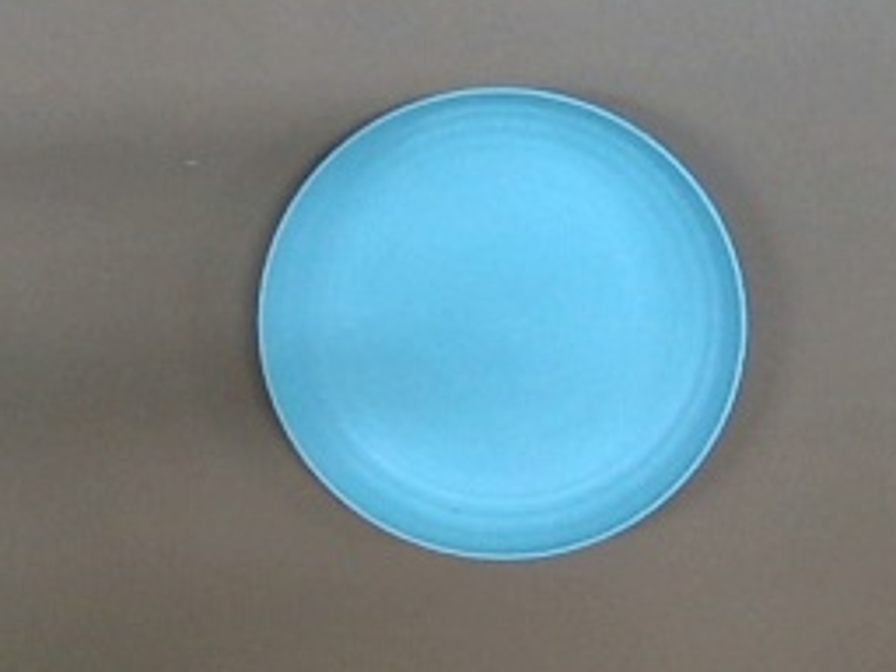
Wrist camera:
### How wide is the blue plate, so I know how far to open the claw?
~20.3 centimeters

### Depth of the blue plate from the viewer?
~56.9 centimeters

